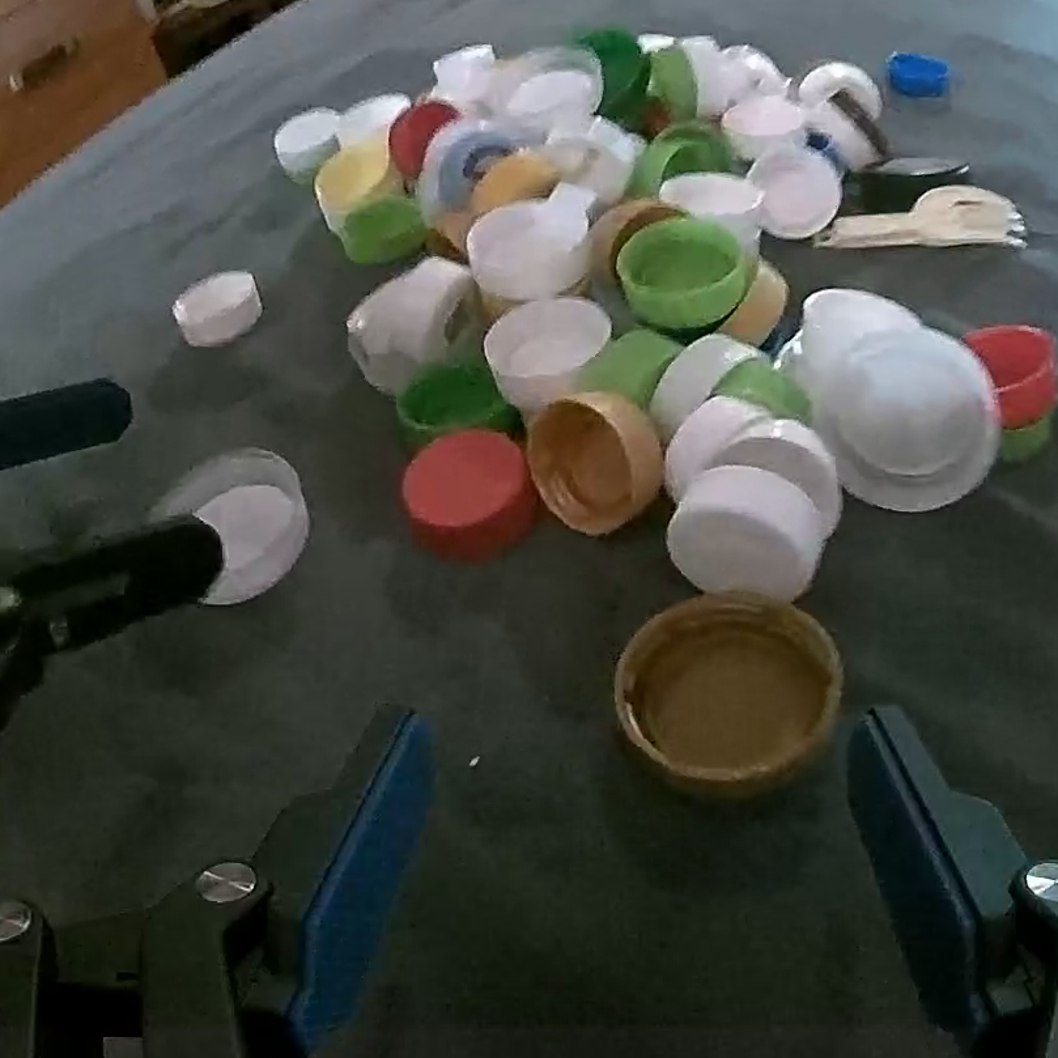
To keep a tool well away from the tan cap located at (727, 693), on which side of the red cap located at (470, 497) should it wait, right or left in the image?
left

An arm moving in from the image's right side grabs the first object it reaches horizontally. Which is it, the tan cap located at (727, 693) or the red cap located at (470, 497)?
the tan cap

